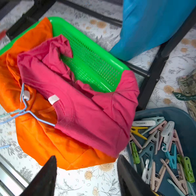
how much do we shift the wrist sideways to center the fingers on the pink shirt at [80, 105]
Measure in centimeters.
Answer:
Maybe 1.5 cm to the left.
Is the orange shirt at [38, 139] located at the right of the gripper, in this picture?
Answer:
No
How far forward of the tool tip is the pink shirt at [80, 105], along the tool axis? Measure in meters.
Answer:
Around 0.164 m to go.
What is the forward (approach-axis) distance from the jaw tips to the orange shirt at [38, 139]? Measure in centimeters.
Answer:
Approximately 10.0 cm.
